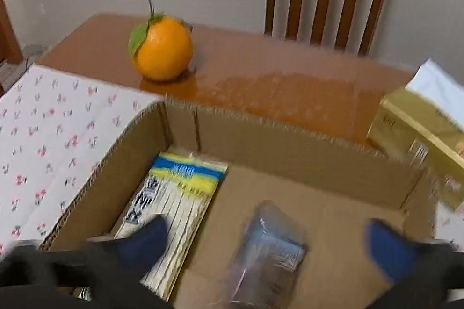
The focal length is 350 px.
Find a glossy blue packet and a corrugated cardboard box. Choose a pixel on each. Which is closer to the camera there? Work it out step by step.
Glossy blue packet: pixel (268, 260), depth ≈ 25.0 cm
Corrugated cardboard box: pixel (296, 143), depth ≈ 29.4 cm
Comparison: 25.0 < 29.4
Closer: glossy blue packet
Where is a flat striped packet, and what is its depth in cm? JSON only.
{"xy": [174, 199], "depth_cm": 28.6}
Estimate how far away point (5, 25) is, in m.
1.450
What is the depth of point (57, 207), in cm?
29.5
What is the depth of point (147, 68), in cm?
40.3
